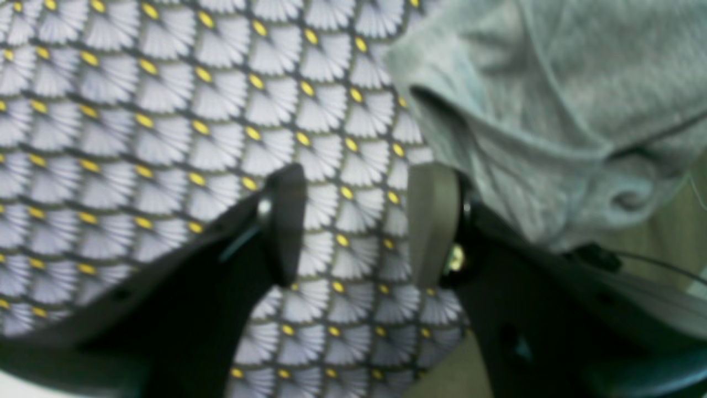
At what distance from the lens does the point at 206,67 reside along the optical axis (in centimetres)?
15.4

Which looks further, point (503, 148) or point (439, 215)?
point (503, 148)

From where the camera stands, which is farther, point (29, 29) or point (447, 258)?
point (29, 29)

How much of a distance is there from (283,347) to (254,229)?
0.395 feet

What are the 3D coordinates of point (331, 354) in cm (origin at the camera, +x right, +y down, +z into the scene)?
(-1.7, 9.1, 17.8)

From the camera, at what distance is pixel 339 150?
0.168 m

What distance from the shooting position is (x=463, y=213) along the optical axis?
84 mm

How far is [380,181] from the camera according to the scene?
0.170 m

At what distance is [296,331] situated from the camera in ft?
0.571

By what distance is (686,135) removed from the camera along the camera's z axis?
0.165 meters

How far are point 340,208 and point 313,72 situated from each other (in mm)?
75

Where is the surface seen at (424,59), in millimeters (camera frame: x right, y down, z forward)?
(35, -76, 160)

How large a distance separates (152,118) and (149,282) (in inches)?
5.08

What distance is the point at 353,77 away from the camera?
6.48 inches

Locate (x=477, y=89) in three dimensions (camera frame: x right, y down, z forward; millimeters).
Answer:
(64, -61, 162)

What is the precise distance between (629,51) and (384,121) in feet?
0.476

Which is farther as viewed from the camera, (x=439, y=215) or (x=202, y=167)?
(x=202, y=167)

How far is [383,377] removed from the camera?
18.3 cm

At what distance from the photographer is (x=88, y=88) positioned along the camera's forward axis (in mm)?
147

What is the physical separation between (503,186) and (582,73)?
7.8 cm

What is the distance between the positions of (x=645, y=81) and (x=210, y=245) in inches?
9.22
